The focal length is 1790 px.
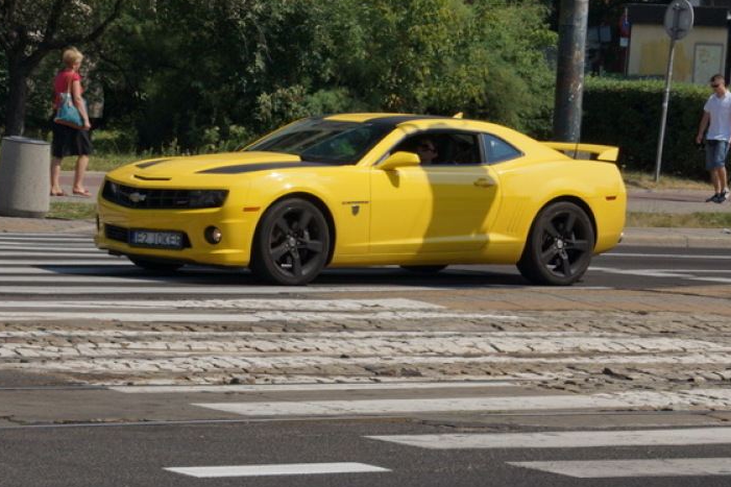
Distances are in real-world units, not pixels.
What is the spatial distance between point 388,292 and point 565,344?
9.47 ft

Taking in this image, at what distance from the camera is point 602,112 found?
1324 inches

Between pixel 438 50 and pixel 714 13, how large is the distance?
27.2 feet

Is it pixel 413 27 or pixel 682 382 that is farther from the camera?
pixel 413 27

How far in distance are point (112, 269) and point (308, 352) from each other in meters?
4.60

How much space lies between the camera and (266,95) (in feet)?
104

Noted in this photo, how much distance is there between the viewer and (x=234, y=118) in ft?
107

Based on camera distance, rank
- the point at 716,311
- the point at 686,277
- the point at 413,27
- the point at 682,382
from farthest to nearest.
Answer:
1. the point at 413,27
2. the point at 686,277
3. the point at 716,311
4. the point at 682,382

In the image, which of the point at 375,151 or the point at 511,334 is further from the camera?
the point at 375,151

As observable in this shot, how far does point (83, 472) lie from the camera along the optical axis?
688cm

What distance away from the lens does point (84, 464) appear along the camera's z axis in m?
7.05

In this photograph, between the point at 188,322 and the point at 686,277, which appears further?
the point at 686,277

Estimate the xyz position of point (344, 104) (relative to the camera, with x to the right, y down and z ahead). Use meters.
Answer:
(-0.37, -2.49, 32.01)

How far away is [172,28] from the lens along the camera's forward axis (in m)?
32.8

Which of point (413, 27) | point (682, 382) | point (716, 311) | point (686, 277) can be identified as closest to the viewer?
point (682, 382)

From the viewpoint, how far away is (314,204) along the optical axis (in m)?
13.9

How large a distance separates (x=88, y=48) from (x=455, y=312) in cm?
2221

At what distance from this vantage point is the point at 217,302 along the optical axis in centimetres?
1239

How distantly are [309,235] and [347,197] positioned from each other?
0.43 m

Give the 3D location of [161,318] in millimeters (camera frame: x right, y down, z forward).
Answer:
(-1310, 481, 11440)

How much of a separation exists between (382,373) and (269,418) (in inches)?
64.2

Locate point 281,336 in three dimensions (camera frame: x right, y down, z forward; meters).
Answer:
(-0.52, 0.57, 10.94)

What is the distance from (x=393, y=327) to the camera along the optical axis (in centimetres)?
1167
